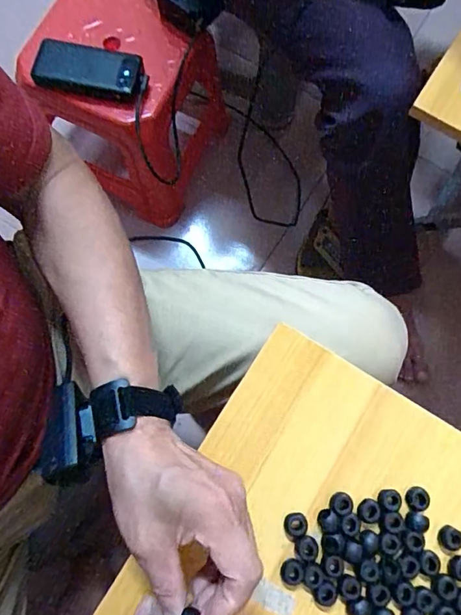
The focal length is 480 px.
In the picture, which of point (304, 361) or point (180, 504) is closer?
point (180, 504)

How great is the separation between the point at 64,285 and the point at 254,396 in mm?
178

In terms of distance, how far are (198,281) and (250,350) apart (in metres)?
0.087

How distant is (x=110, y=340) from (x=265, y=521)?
187 millimetres

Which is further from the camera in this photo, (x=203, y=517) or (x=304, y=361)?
(x=304, y=361)

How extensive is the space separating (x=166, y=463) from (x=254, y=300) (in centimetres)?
18.5

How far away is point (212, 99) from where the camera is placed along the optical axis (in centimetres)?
94.5

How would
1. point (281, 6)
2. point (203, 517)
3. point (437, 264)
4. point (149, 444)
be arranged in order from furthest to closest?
point (437, 264), point (281, 6), point (149, 444), point (203, 517)

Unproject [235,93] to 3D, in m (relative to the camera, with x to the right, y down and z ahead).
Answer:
(0.009, -0.399, 0.892)

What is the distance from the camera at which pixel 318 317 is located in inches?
17.01

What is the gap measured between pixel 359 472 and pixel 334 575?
78 mm

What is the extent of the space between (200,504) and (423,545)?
0.194 meters

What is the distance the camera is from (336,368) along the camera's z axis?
0.407m

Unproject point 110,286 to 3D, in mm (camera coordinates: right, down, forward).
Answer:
(-91, -16, 359)

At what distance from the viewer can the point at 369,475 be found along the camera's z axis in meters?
0.390

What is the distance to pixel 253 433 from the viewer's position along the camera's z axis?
0.398m

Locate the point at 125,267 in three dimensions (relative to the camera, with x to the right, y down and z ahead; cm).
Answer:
(-8.2, -3.1, 37.2)

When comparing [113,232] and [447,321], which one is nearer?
[113,232]

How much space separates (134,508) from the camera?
0.299 meters

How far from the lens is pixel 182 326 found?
0.453 meters

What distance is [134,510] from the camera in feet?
0.980

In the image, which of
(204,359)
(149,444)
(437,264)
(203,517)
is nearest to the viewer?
(203,517)

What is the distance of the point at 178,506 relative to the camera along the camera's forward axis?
0.288m
